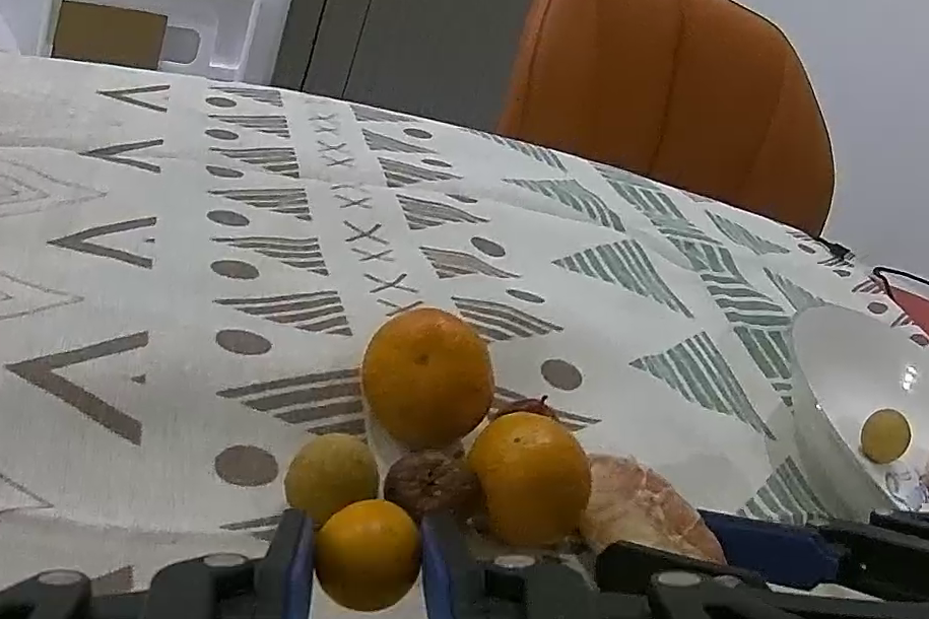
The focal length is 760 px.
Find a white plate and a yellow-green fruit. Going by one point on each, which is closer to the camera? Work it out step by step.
White plate: pixel (855, 364), depth ≈ 34.8 cm
Yellow-green fruit: pixel (330, 475), depth ≈ 19.8 cm
Comparison: 19.8 < 34.8
Answer: yellow-green fruit
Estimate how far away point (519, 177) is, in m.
0.460
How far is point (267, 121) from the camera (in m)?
0.428
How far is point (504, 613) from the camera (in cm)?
10.0
